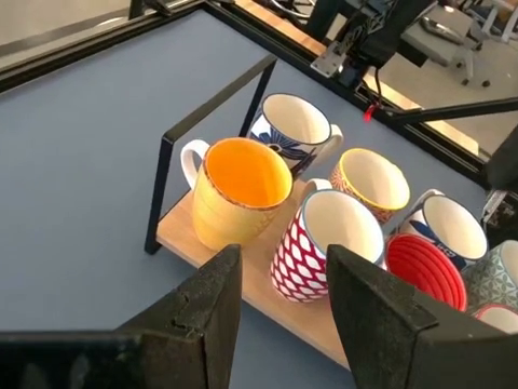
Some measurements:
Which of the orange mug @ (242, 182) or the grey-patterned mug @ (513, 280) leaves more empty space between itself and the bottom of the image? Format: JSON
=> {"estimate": "the orange mug"}
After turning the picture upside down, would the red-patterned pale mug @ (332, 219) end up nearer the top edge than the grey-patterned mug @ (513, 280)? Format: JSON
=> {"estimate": "no"}
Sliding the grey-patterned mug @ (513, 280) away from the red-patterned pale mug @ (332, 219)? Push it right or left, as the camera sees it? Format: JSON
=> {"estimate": "right"}
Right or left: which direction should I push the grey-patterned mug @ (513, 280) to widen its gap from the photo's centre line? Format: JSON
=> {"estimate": "right"}
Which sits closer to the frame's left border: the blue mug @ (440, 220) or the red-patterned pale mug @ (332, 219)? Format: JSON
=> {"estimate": "the red-patterned pale mug"}
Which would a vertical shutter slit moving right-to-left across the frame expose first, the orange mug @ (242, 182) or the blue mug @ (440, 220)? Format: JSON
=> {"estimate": "the blue mug"}
